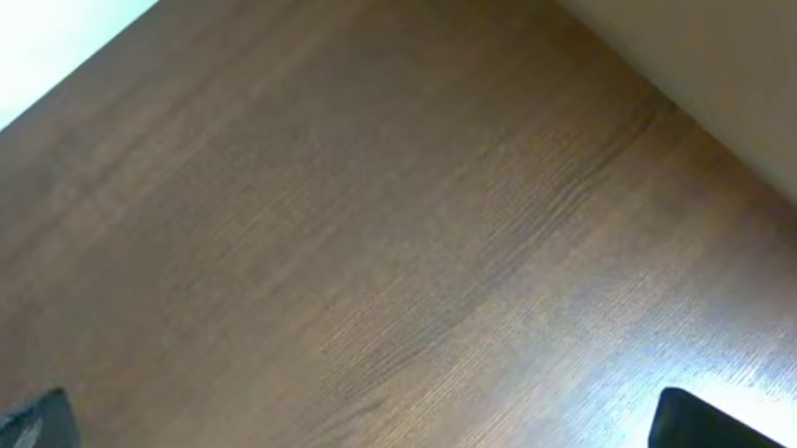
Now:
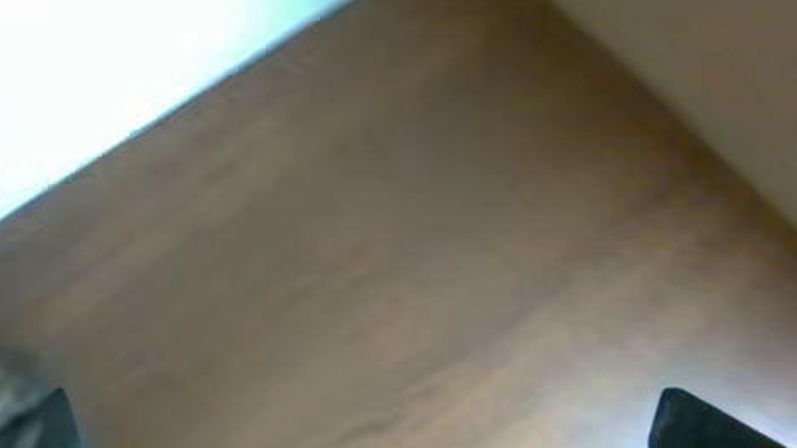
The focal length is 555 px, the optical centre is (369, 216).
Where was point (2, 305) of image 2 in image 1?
out of view
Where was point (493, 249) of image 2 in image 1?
[430, 236]
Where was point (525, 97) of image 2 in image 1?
[453, 51]
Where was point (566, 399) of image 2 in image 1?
[522, 396]
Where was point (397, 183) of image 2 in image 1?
[315, 168]
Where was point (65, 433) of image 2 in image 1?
on the gripper
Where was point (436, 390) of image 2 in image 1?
[381, 405]
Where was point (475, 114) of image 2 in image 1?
[398, 77]
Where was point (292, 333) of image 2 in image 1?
[211, 359]
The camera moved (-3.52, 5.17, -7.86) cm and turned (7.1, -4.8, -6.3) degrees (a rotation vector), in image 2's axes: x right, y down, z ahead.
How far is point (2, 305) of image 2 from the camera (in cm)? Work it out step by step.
In image 1: out of view, so can't triangulate
Depth ≈ 56.9 cm
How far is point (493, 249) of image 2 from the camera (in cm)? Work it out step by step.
In image 1: (430, 236)
Lens distortion: small
Corrected for the turn = (430, 236) rotated by (-7.1, 4.8, 6.3) degrees = (472, 316)
Disparity in y = 316 - 249 = 67 px
Pixels from centre = 316 - 216 = 100 px
Depth = (focal length × move down - pixels from centre × move ahead) / disparity = (555 × 5.17 - 100 × (-7.86)) / 67 = (2869.35 - (-786)) / 67 = 3655.35 / 67 = 54.6 cm
